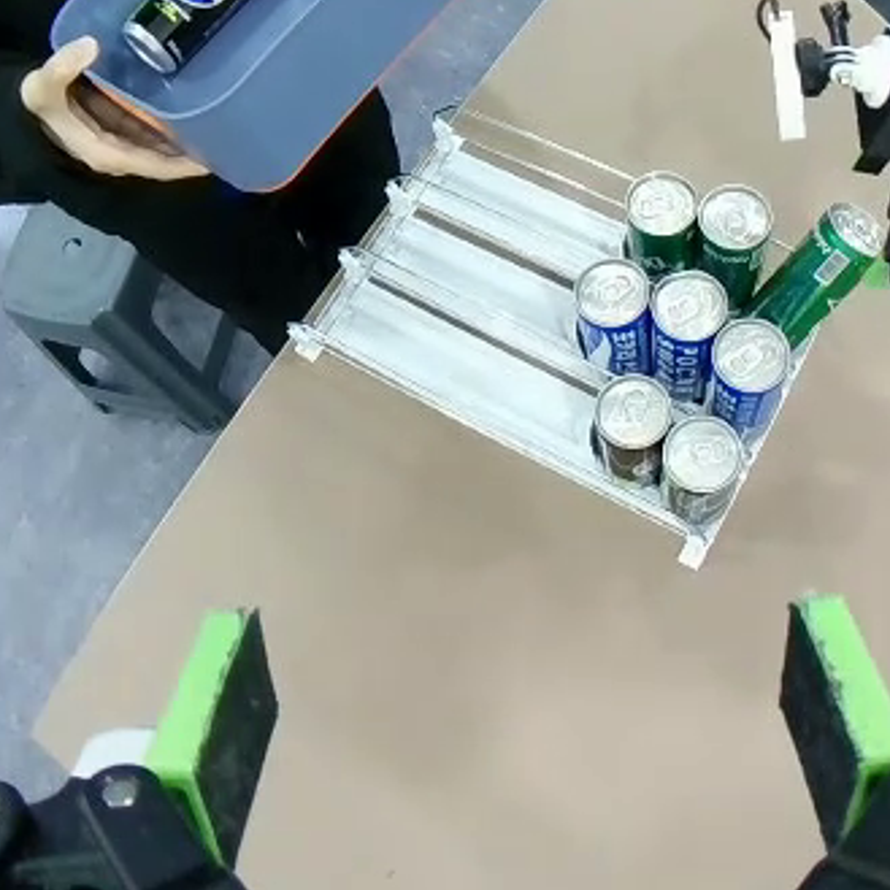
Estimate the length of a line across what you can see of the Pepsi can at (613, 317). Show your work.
Physical size ≈ 4.7 cm
Edges: (578, 320), (648, 316)
Size in the image = √((648 - 578)² + (320 - 316)²) = 70 px
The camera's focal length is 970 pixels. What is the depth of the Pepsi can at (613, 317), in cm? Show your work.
Distance from the camera = focal length · physical size / size in the image = 970 · 4.7 / 70 = 65.1 cm
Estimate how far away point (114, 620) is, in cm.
73.9
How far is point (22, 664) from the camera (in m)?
1.611
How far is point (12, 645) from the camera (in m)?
1.626
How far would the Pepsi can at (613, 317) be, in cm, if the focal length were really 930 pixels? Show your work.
Distance from the camera = focal length · physical size / size in the image = 930 · 4.7 / 70 = 62.4 cm
